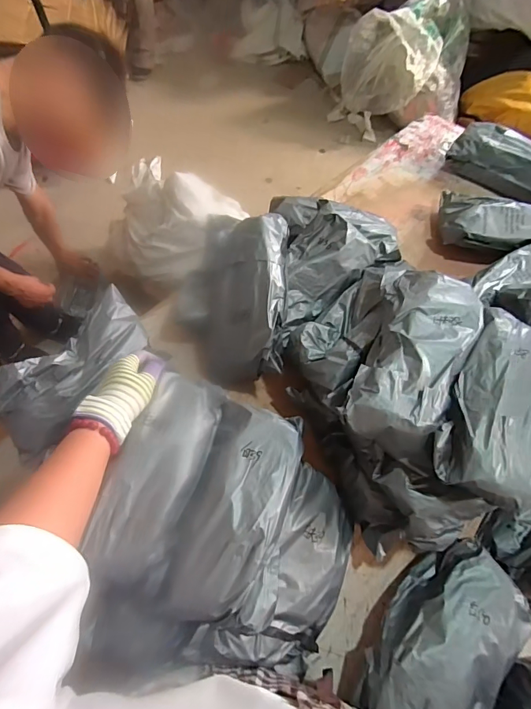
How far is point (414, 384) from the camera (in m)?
0.511
